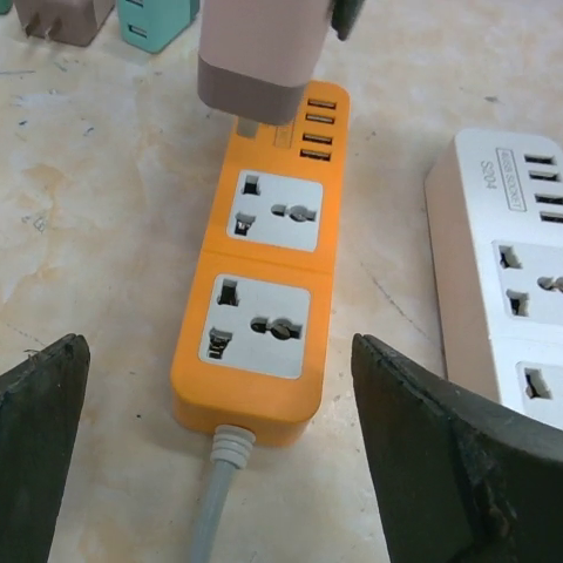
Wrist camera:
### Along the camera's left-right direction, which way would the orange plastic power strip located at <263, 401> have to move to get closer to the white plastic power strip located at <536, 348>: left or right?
right

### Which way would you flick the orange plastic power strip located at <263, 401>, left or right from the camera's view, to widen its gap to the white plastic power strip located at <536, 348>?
left

